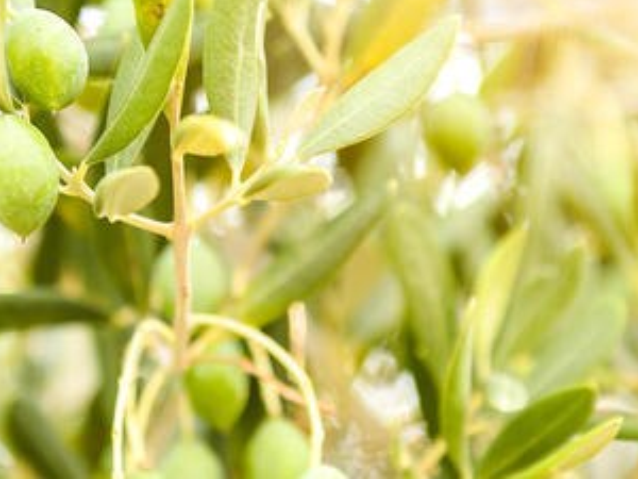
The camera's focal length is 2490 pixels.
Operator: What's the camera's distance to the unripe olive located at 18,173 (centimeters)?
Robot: 39.6
